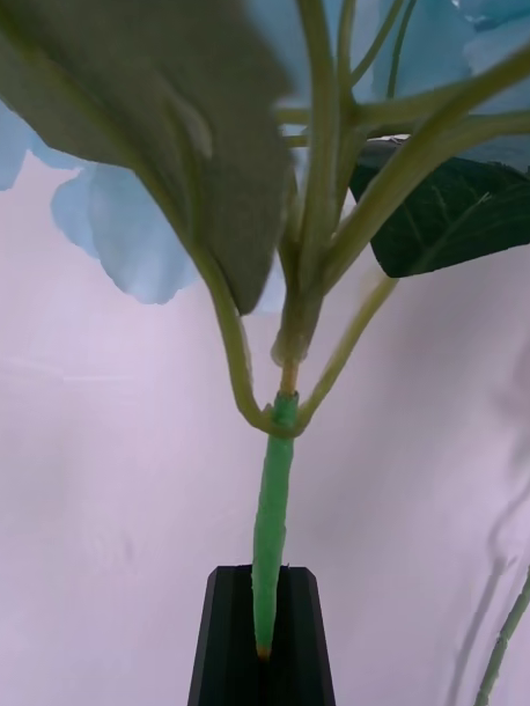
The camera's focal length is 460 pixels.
From where this photo was taken, how far away is the surface at (191, 418)? Give it in mm. -> 222 millimetres
Tell me if the surface at (465, 387) is beyond 570 millimetres from the camera. -> no
Compute the depth of the surface at (487, 586) in camera coordinates. Give it in mm. -> 257 millimetres
Check whether the distance from the camera to the surface at (478, 370) exceeds 130 millimetres. -> yes
Check whether the distance from the camera to the surface at (88, 279) exceeds 470 millimetres. -> no
For the log: distance between the surface at (465, 387) and the surface at (478, 370)? Give it in mm. -> 11 millimetres
